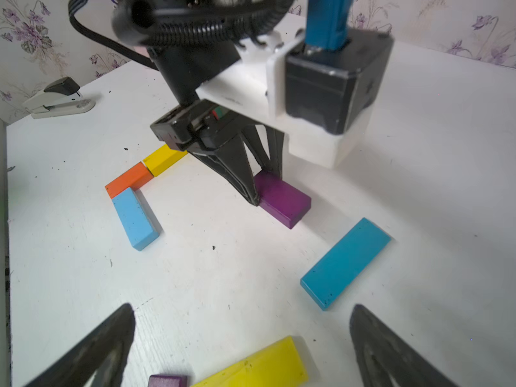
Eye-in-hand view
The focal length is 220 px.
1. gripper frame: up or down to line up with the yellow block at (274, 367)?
In the end effector's frame, the vertical direction toward the yellow block at (274, 367) is down.
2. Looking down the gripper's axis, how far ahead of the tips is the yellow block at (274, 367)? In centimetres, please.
3.2 centimetres or so.
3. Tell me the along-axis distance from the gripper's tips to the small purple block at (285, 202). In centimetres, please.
Something like 11.4 centimetres.
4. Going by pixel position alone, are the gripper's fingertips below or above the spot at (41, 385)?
The gripper's fingertips appear above the spot at (41, 385) in the picture.
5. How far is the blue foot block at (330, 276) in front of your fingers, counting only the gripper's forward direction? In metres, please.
0.082 metres in the pointing direction.
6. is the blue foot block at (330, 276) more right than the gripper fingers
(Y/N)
Y
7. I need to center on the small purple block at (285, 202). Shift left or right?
Right!
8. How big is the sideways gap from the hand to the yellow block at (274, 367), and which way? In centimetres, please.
My estimate is 2.9 centimetres to the right.
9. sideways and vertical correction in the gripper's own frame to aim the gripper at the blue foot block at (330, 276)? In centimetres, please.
It's 8.4 centimetres to the right and 6.3 centimetres down in the gripper's frame.
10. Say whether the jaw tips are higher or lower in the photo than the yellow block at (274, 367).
In the photo, the jaw tips appear higher than the yellow block at (274, 367).
